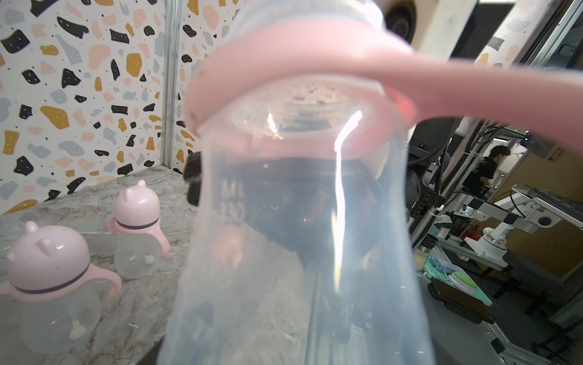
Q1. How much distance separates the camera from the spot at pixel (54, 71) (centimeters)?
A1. 45.9

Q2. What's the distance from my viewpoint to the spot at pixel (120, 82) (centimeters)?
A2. 59.7

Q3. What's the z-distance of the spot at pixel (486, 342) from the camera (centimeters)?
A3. 57.7

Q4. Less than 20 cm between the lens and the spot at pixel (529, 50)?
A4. No.

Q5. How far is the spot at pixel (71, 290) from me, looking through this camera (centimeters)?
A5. 25.7

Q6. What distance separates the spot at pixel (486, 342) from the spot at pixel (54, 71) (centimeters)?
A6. 128.2

